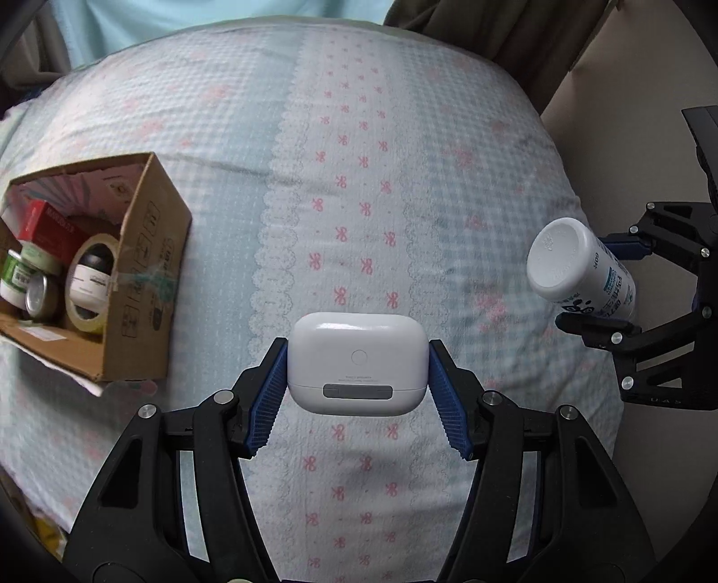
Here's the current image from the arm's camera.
Q1. From the camera, how far is the point at (154, 314) (inches)?
A1. about 6.7 inches

Q2. Give me the depth of the point at (184, 426). Measure in inches.
A2. about 2.4 inches

Q3. Is the point at (310, 503) more than 3.2 inches from where the picture was taken? (Y/N)
A3. Y

Q4. What is the direct line distance between the point at (378, 350) and the point at (184, 426) (inches)?
A4. about 2.8 inches

Q5. I need to know: is the point at (378, 350) over 6 inches from the camera? (Y/N)
A5. N

Q6. The point at (397, 369) vs the point at (391, 456): is the first one farther from the camera? (Y/N)
A6. N

